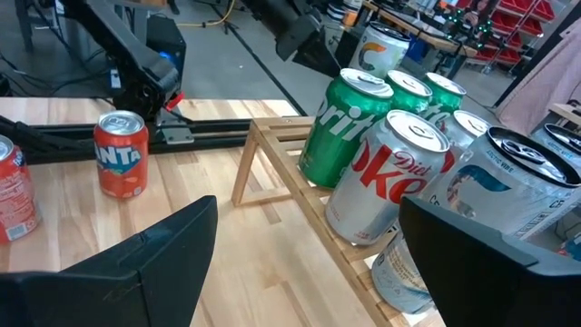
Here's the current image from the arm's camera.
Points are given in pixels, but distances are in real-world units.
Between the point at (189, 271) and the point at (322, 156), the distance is 24 centimeters.
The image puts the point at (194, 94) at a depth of 223 centimeters.
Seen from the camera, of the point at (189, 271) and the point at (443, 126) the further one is the point at (443, 126).
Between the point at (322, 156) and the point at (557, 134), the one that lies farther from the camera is the point at (322, 156).
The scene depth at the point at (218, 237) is 44 centimeters.
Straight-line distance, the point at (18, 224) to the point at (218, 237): 23 centimeters.
